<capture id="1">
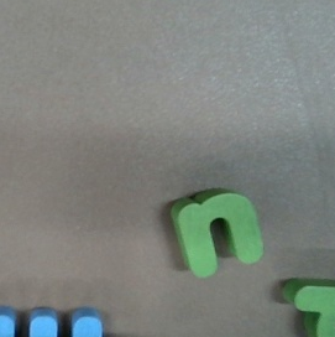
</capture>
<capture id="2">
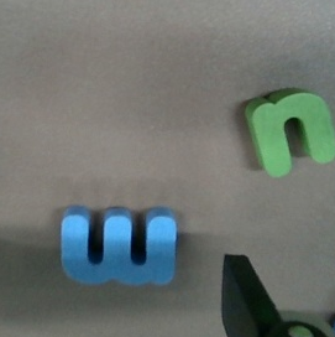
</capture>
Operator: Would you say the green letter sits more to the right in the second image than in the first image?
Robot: yes
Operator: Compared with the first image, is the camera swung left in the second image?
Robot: yes
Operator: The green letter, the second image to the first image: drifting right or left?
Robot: left
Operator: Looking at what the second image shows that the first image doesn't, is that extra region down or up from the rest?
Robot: down
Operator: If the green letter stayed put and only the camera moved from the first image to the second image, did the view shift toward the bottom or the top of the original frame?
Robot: the bottom
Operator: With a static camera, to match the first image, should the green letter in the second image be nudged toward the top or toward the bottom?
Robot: toward the bottom
